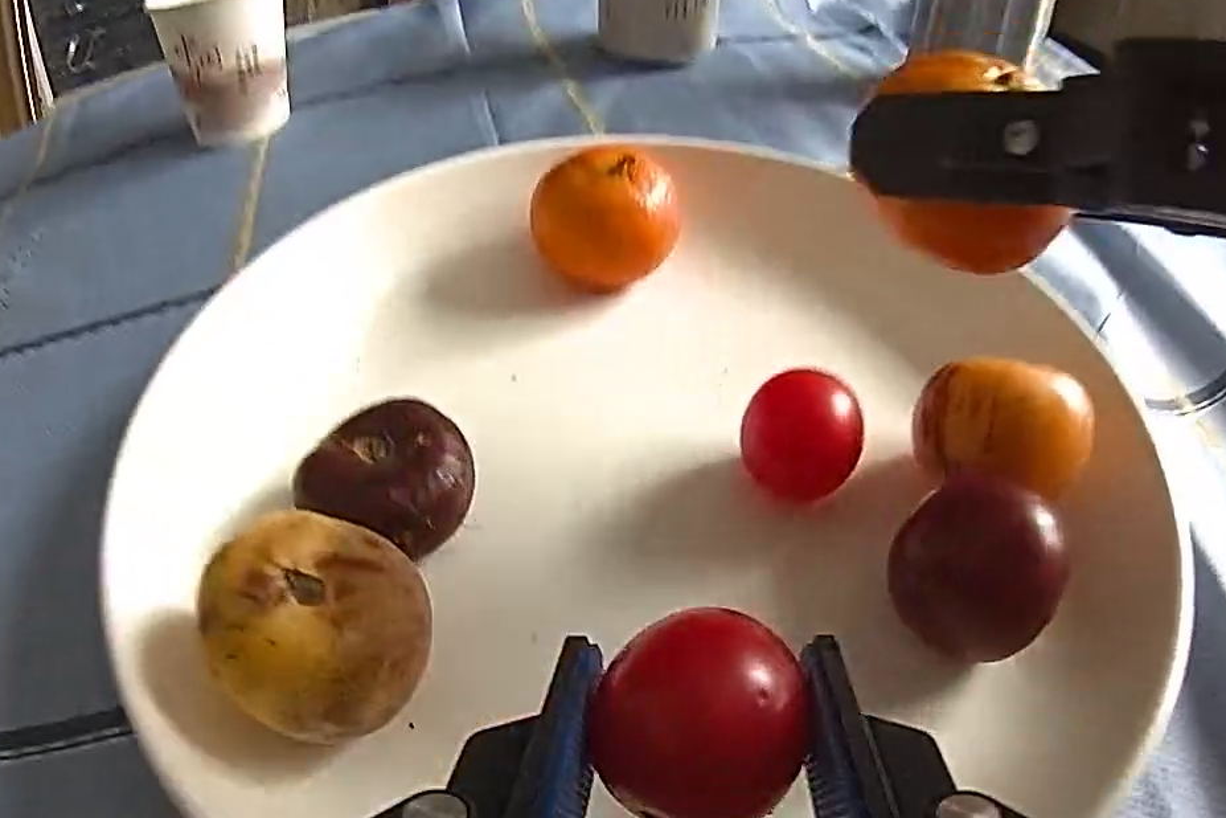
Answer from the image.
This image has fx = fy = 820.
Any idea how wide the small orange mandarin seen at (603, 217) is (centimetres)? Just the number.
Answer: 5
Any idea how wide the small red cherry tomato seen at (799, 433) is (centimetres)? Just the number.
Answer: 3
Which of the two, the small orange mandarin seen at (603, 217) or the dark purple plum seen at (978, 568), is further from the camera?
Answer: small orange mandarin
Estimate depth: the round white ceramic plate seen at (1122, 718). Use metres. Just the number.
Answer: 0.14
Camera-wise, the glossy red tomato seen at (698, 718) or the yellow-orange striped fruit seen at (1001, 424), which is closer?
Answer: glossy red tomato
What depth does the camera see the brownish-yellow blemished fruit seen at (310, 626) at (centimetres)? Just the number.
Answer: 13
